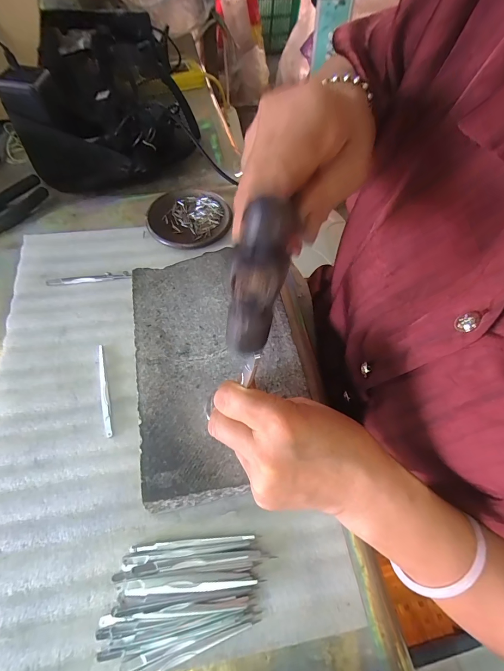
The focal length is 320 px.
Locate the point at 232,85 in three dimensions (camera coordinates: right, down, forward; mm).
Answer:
(-77, -1002, 1278)

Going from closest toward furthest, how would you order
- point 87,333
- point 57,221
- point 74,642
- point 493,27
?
point 493,27 < point 74,642 < point 87,333 < point 57,221

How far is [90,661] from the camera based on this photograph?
0.237 metres

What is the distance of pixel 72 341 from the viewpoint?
0.361 metres

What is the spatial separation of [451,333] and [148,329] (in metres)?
0.251

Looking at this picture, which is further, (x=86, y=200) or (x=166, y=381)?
(x=86, y=200)

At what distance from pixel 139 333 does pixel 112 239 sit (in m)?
0.196

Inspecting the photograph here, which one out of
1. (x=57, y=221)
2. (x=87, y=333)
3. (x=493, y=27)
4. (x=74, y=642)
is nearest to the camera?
(x=493, y=27)

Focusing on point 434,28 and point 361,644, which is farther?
point 361,644

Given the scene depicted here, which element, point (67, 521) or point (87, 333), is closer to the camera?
point (67, 521)

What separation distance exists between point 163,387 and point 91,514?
0.423 ft

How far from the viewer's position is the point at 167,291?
13.04 inches

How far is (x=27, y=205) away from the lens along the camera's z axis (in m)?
0.465

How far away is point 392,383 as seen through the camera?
237 mm

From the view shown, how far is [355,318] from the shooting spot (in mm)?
275

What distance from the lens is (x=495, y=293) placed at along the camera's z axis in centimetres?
18.5

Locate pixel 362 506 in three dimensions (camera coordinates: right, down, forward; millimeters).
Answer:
(67, 103, 193)

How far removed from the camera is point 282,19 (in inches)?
65.41

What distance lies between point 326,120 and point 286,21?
221.1 centimetres

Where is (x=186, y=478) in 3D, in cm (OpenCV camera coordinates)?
(-5.1, 11.1, 24.9)

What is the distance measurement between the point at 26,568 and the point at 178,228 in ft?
1.301

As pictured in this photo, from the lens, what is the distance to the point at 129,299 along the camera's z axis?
1.277ft

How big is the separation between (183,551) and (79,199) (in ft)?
1.573
